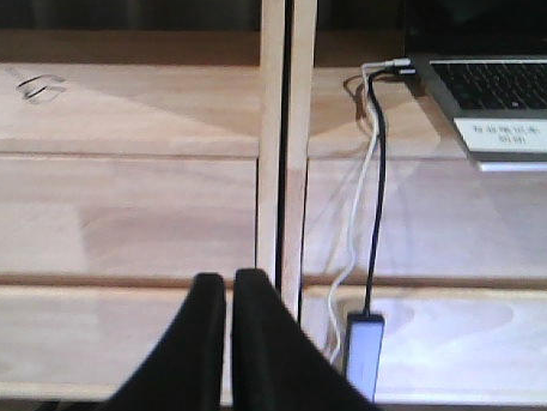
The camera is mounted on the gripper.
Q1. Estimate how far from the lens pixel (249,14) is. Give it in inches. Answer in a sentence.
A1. The z-distance from the camera to pixel (249,14) is 32.5 in.

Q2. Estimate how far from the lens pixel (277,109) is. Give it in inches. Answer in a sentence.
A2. The z-distance from the camera to pixel (277,109) is 19.3 in.

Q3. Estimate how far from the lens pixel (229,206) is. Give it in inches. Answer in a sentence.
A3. The z-distance from the camera to pixel (229,206) is 21.4 in.

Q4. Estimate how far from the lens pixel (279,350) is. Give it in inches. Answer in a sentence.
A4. The z-distance from the camera to pixel (279,350) is 3.5 in.

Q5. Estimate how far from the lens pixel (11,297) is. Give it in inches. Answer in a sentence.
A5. The z-distance from the camera to pixel (11,297) is 23.7 in.

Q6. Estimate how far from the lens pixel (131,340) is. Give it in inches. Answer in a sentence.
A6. The z-distance from the camera to pixel (131,340) is 25.1 in.

